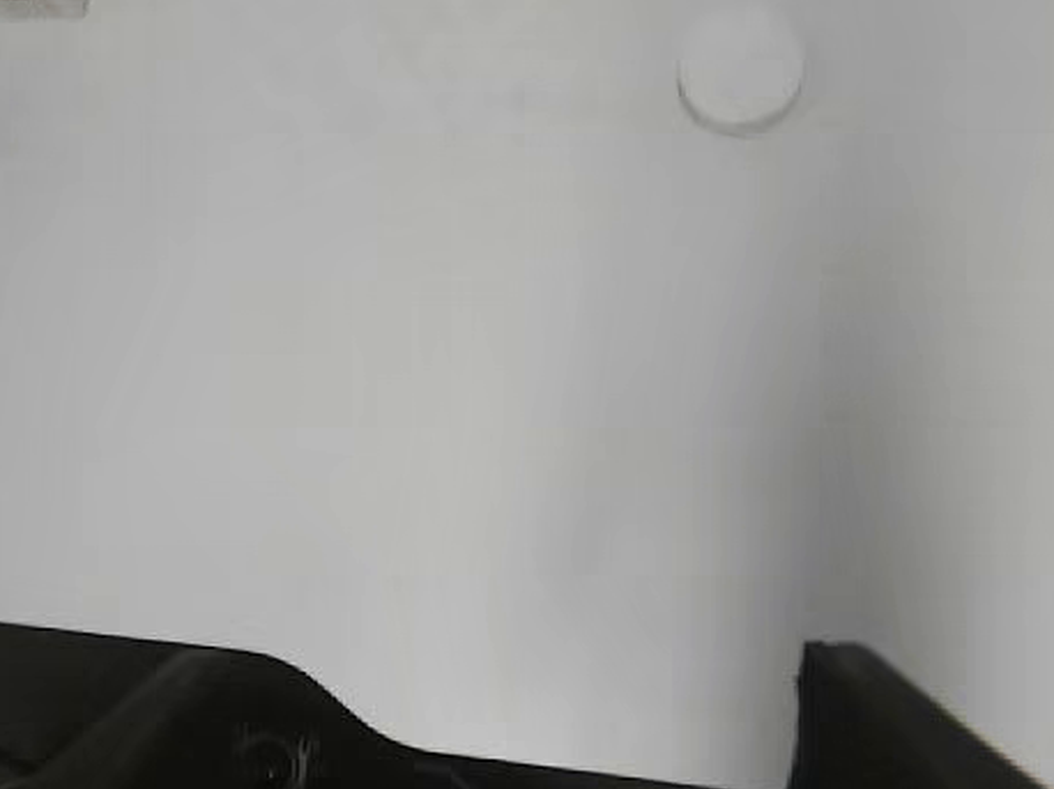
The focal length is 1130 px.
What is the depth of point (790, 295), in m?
0.360
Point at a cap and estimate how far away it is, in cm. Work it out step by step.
Pixel: (742, 70)
Endpoints: (677, 69), (804, 69)
Span in pixels = 804 − 677 = 127 px
Physical span ≈ 4.0 cm
Depth = focal length × physical span / span in pixels = 1130 × 4.0 / 127 = 35.6 cm
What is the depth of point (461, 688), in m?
0.357
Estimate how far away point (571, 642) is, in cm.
35.5
